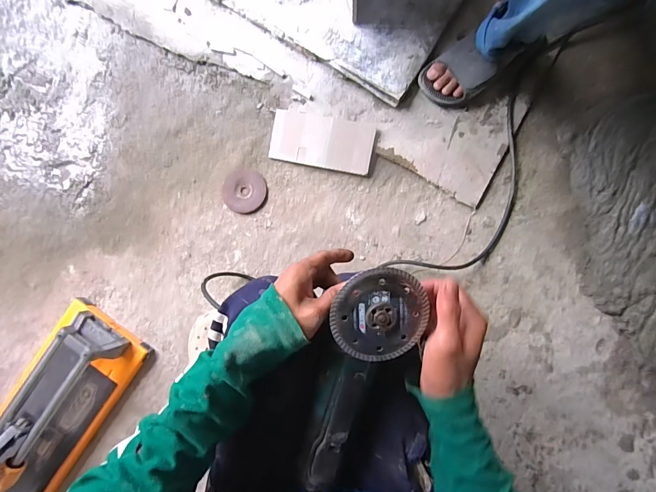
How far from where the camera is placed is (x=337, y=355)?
0.391m

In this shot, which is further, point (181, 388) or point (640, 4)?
point (640, 4)

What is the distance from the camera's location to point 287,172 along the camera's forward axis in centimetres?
80.9

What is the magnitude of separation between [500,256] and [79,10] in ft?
3.741

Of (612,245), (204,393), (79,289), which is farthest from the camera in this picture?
(79,289)

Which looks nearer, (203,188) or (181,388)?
(181,388)

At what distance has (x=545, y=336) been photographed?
750 mm

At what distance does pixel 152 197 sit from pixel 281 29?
47.4cm

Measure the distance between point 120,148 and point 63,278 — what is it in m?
0.321

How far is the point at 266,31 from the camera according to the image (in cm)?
81.1

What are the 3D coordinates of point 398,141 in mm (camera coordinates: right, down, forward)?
(151, -224, 777)

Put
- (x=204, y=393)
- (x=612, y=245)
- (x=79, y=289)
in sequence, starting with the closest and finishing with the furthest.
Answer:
1. (x=204, y=393)
2. (x=612, y=245)
3. (x=79, y=289)

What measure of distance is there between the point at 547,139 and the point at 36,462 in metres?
1.268

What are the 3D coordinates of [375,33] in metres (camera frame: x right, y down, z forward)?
(0.103, -0.458, 0.781)

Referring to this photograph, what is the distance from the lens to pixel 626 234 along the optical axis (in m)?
0.708

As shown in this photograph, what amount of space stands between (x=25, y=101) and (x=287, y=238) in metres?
0.729

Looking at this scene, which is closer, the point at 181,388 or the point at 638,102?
the point at 181,388

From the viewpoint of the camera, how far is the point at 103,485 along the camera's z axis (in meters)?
0.312

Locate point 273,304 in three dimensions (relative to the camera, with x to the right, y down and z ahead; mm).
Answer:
(-51, 56, 343)

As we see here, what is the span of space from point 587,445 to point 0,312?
4.280ft

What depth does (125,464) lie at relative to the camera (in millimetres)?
317

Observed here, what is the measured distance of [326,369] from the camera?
0.404 meters

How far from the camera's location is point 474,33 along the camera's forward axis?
712mm
